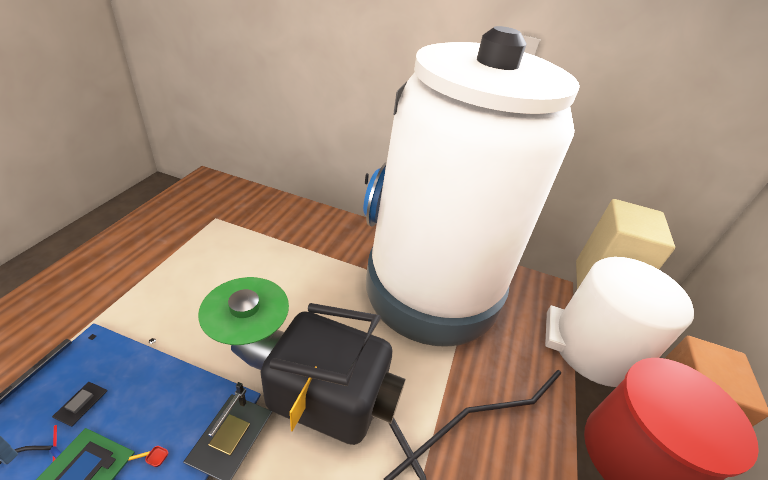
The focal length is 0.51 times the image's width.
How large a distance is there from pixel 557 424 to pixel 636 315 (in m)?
0.367

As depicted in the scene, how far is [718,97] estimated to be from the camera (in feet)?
5.572

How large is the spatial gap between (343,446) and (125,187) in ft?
9.045

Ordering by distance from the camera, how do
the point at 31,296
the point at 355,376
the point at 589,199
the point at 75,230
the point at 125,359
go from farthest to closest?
1. the point at 75,230
2. the point at 589,199
3. the point at 31,296
4. the point at 125,359
5. the point at 355,376

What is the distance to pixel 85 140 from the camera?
2532 millimetres

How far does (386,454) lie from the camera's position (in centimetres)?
100.5

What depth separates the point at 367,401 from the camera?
2.976ft

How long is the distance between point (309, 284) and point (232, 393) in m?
0.448

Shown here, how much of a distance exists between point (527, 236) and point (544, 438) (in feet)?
1.786

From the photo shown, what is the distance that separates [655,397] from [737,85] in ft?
4.860

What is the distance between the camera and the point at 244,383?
1101 mm

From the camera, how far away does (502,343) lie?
1312 millimetres

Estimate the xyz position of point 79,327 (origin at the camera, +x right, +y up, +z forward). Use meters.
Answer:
(-0.883, -0.254, 1.174)

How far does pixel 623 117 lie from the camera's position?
186.1 cm

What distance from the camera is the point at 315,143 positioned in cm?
251.5

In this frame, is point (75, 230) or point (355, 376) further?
point (75, 230)

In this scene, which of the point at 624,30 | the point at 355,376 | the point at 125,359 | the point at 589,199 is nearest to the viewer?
the point at 355,376

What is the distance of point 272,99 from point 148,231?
4.089ft

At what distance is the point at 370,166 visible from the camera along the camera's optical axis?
247.8 centimetres

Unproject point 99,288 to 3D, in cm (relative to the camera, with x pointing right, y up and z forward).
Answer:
(-90.5, -15.4, 128.8)

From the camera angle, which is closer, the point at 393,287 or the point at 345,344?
the point at 345,344

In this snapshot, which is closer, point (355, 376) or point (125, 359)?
point (355, 376)

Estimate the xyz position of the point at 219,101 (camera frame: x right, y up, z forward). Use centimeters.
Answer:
(-104.6, 88.0, 257.4)
